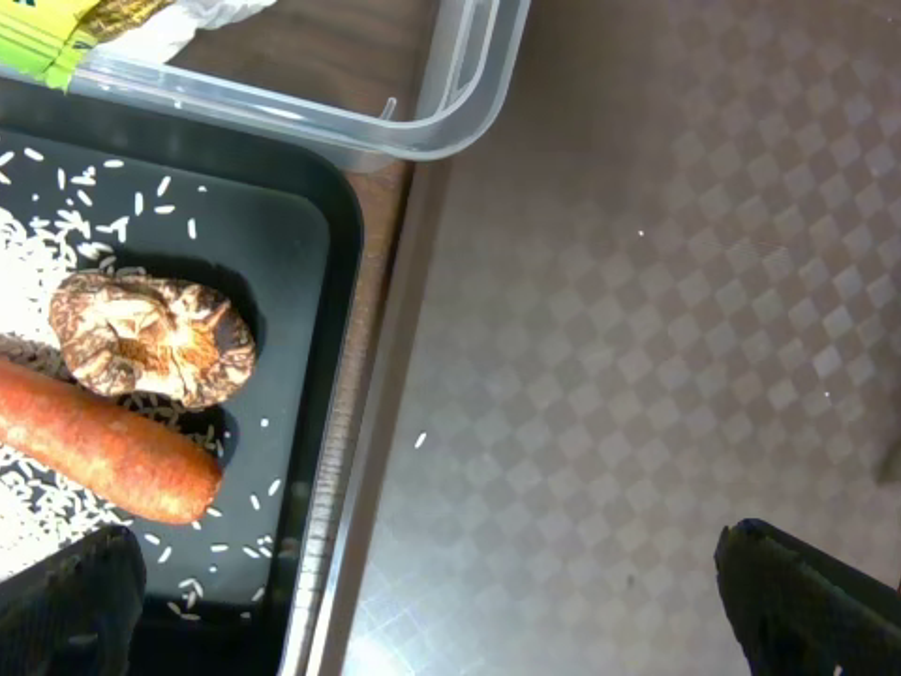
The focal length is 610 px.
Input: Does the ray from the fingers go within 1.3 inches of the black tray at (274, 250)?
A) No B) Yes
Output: A
